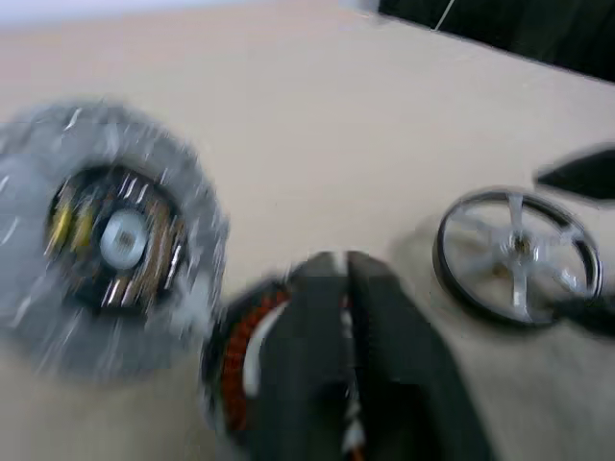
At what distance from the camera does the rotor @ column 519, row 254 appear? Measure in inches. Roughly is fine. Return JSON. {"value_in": 8}
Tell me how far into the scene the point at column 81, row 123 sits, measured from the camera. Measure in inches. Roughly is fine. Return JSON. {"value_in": 5}
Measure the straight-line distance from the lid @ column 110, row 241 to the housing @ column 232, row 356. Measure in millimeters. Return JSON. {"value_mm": 64}
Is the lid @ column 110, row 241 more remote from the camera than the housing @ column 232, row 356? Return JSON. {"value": false}
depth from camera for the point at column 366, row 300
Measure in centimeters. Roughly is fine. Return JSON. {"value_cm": 7}
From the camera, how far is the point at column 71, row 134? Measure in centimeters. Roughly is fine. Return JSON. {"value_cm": 12}
